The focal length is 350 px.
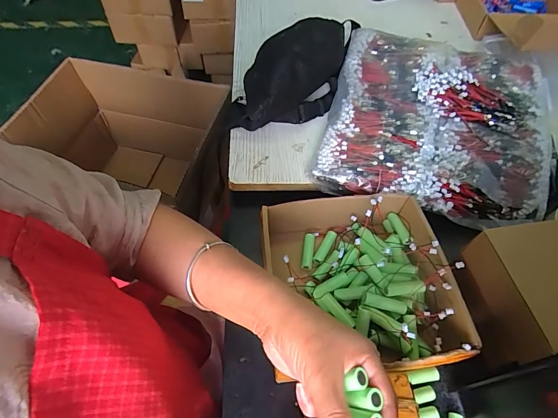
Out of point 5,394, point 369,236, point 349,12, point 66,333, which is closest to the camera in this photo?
point 5,394

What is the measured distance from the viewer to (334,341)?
0.796ft

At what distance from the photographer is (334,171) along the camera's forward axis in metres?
0.471

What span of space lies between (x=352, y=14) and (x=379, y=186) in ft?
1.912

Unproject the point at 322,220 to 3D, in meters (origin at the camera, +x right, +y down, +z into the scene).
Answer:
(0.060, 0.016, 0.475)

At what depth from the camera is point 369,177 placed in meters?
0.466

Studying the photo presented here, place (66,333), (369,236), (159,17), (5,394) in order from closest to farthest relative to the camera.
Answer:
(5,394) → (66,333) → (369,236) → (159,17)

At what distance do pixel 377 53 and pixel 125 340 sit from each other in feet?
1.880

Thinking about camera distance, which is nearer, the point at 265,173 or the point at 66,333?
the point at 66,333

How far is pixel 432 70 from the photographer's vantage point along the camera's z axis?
540 millimetres

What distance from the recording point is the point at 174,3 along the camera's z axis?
5.079 ft

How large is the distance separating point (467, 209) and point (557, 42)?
0.342m

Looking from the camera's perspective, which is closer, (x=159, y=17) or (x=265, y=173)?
(x=265, y=173)

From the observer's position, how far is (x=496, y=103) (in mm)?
502

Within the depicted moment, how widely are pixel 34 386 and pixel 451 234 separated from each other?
47.9 centimetres

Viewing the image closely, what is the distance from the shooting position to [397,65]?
0.573 m

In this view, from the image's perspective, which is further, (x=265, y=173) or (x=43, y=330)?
(x=265, y=173)

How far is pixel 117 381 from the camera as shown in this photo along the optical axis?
0.218m

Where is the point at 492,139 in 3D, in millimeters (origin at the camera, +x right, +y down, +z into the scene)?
(296, -97, 480)

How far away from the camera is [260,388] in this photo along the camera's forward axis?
0.378 metres

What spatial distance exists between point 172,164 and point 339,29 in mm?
561

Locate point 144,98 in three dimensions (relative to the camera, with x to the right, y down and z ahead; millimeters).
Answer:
(-304, -250, 780)

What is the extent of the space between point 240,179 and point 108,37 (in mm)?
2392
